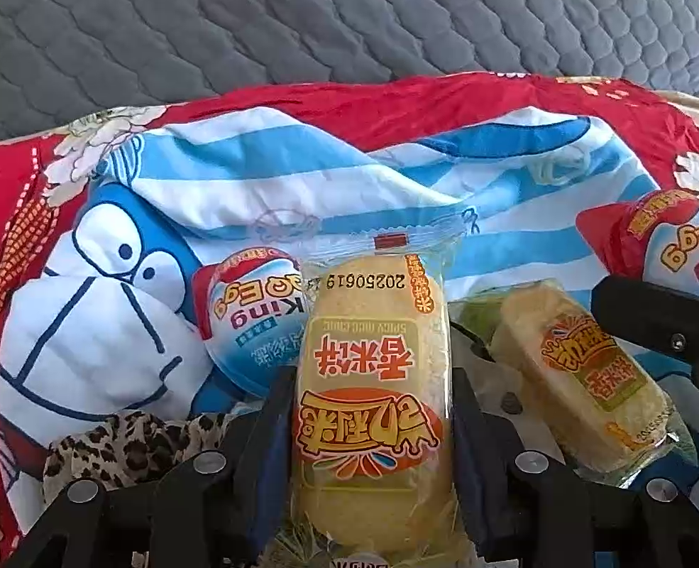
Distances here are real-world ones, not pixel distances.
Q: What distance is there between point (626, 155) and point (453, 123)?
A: 13.5 centimetres
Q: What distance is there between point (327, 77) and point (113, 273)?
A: 33.1 centimetres
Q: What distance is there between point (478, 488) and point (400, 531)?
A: 2.4 centimetres
